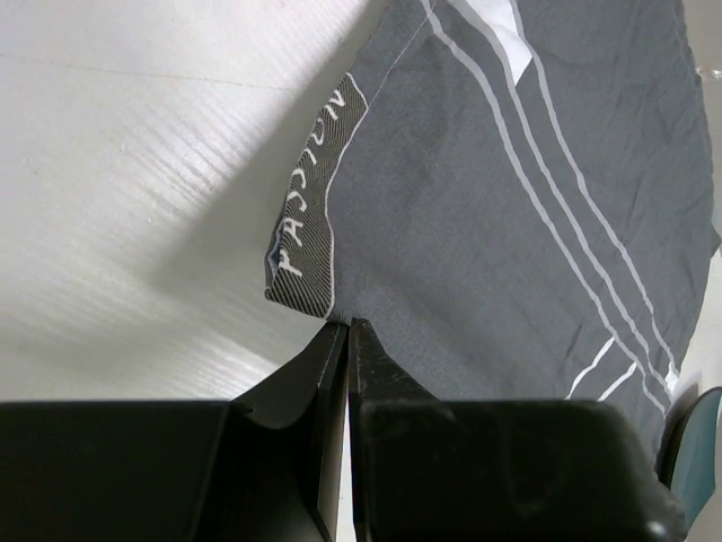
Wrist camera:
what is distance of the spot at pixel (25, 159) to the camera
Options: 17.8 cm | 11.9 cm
11.9 cm
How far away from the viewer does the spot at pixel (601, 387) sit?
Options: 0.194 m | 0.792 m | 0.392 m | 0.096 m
0.392 m
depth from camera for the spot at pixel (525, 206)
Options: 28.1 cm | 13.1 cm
28.1 cm
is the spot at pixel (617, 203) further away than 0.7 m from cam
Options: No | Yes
No
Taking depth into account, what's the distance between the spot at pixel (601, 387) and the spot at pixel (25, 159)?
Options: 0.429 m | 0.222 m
0.429 m
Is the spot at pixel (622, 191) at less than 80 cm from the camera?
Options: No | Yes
Yes
